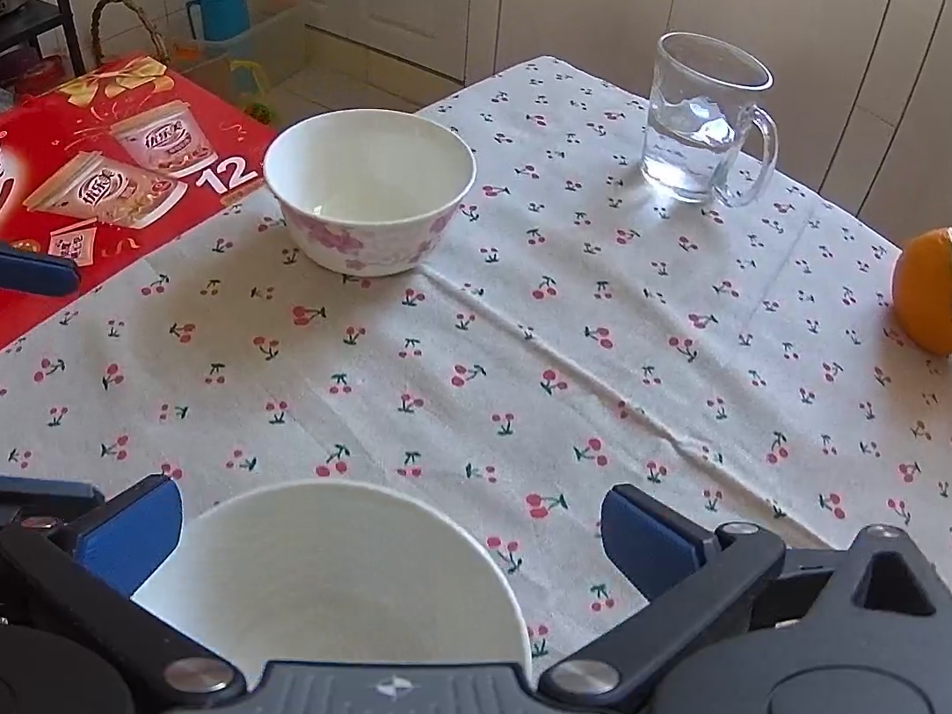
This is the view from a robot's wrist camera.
Where should a robot be, right or left of the red carton located at (110, 165), to pull it away from the side edge of the picture it's nearest? right
In a right-to-left scan of the image, is the red carton located at (110, 165) met before or after the midpoint? after
